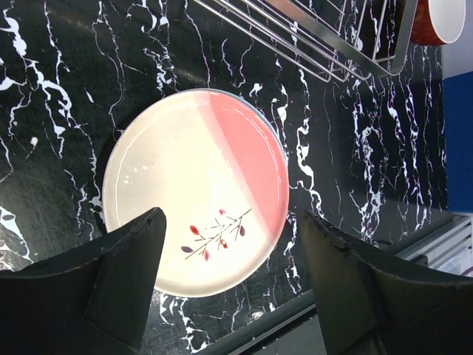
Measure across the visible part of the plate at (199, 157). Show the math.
Actual size ≈ 20.6 cm
Edge pixels: (137, 117), (261, 263)
Apparent size = √((261 − 137)² + (263 − 117)²) = 192 px
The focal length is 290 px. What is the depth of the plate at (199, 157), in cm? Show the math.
Distance = focal length × actual size / apparent size = 290 × 20.6 / 192 = 31.1 cm
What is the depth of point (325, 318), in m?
0.111
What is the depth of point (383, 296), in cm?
6.9
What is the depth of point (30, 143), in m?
0.238
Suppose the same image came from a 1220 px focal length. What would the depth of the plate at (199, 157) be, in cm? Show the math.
Distance = focal length × actual size / apparent size = 1220 × 20.6 / 192 = 130.9 cm
